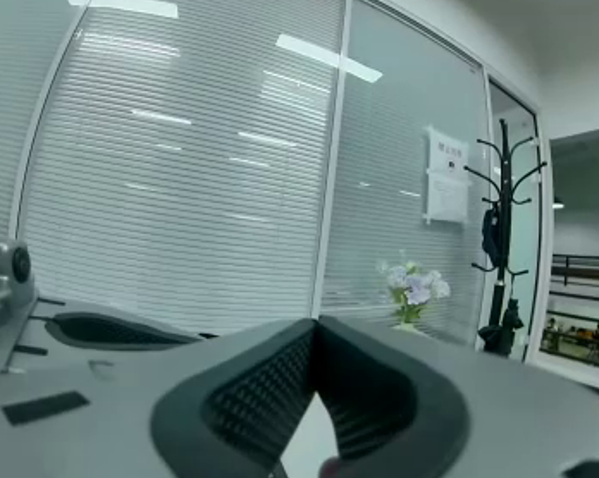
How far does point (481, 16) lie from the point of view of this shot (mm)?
Estimated at 1249 millimeters.

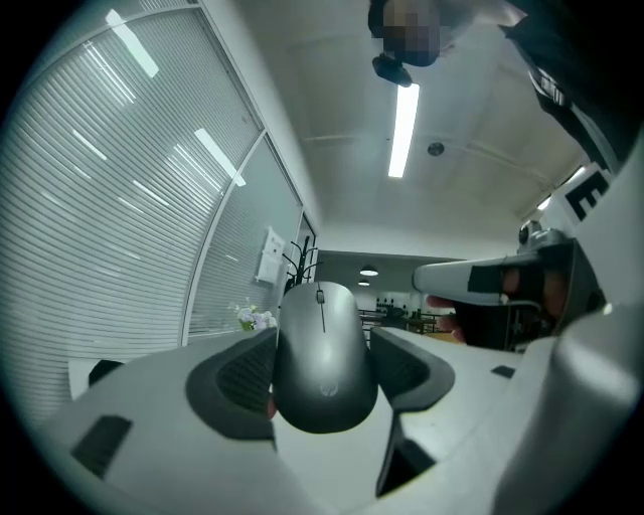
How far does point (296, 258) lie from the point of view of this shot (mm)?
Estimated at 1871 millimeters.

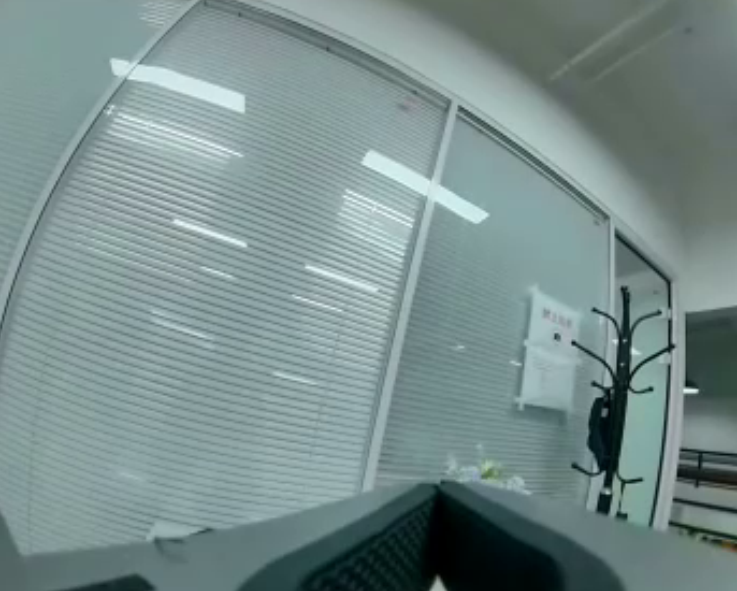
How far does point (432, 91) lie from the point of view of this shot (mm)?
Estimated at 1349 millimeters.

